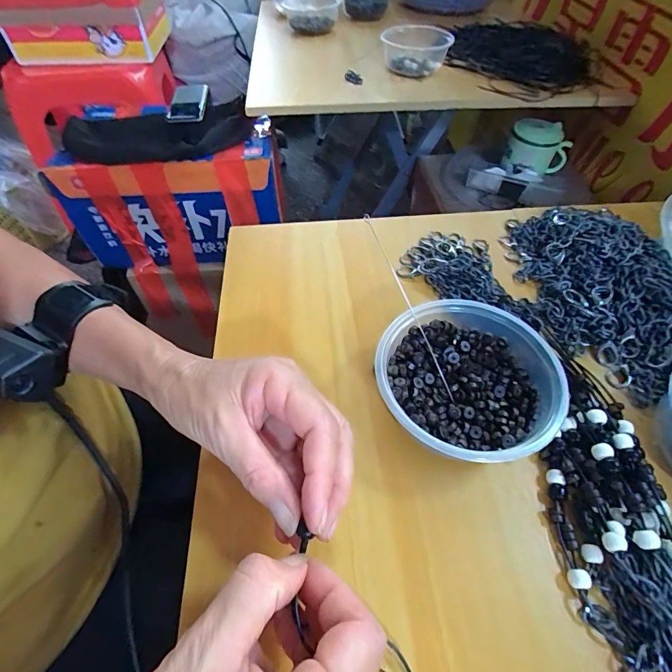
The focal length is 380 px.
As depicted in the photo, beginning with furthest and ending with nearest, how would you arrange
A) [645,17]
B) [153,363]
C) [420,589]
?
[645,17] > [153,363] > [420,589]

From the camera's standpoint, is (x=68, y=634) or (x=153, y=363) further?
(x=68, y=634)

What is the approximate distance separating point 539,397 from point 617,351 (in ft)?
0.334

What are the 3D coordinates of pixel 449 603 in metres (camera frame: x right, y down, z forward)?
(0.060, 0.143, 0.204)

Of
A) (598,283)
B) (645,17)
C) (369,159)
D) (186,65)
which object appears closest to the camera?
(598,283)

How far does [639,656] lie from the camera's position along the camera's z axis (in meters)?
0.184

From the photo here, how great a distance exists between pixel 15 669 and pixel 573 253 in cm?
50.5

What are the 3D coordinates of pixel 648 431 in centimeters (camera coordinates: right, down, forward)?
(21.2, 6.5, 26.0)

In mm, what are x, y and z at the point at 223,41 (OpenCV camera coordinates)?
(-304, -796, 1037)

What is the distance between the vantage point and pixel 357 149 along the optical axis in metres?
1.369

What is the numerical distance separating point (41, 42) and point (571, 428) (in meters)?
1.139

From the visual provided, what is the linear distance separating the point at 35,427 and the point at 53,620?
13.2 cm

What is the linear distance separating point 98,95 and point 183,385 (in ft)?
3.199

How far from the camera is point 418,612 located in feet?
0.662

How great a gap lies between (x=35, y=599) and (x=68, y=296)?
0.203m

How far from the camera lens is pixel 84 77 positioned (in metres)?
0.840

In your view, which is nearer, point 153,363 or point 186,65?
point 153,363

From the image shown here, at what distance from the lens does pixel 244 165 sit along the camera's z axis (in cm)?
57.5

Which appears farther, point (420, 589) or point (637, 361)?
point (637, 361)

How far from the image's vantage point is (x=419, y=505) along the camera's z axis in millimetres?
231

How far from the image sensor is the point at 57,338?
0.841 ft

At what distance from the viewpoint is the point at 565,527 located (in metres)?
0.218

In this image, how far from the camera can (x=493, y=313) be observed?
0.263 m
